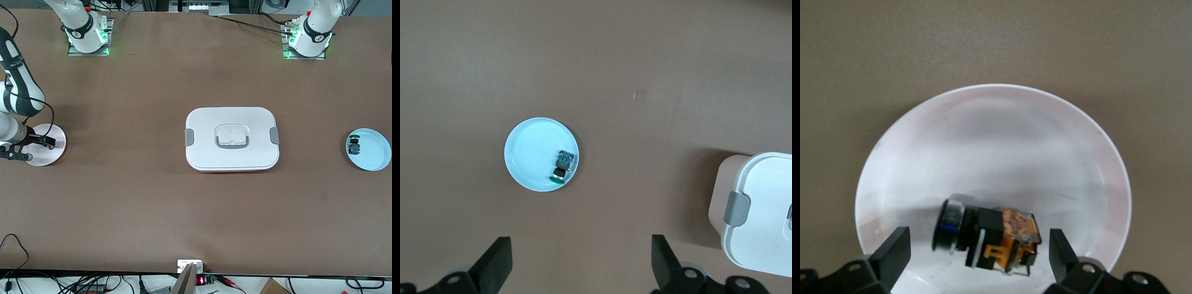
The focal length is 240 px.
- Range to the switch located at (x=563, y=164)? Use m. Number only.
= 0.573
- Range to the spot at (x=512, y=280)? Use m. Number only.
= 0.647
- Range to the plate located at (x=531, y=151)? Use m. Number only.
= 0.598
